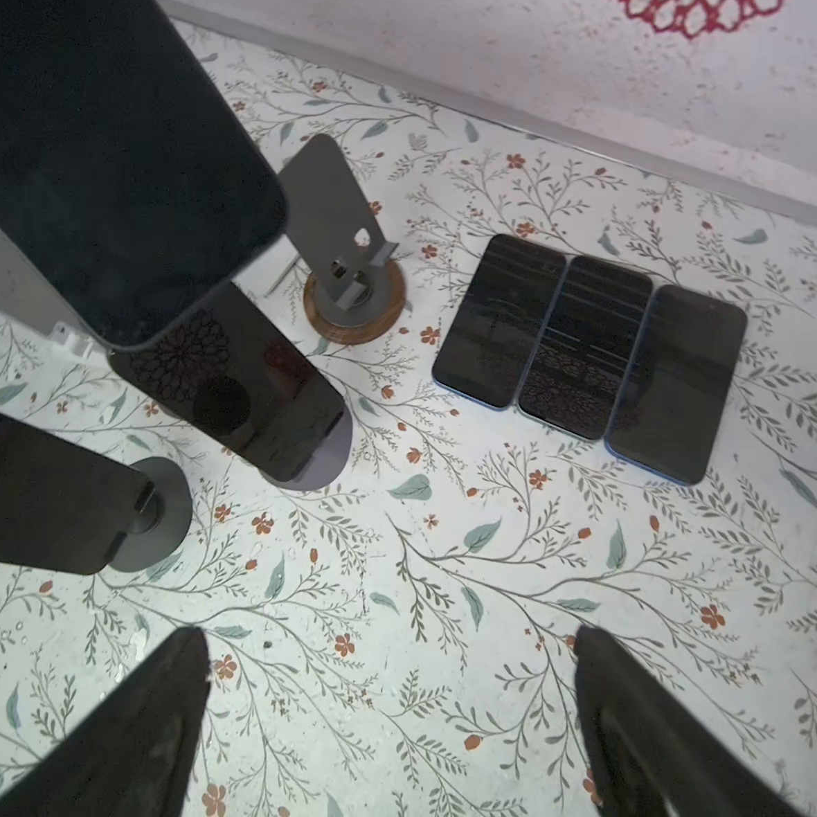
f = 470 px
how wide would u say the phone at (x=490, y=339) is
Answer in centimeters. Leave out the unit.
7.0
The length of the phone at (x=490, y=339) is what? Answer in centimeters. Leave out the unit.
14.4
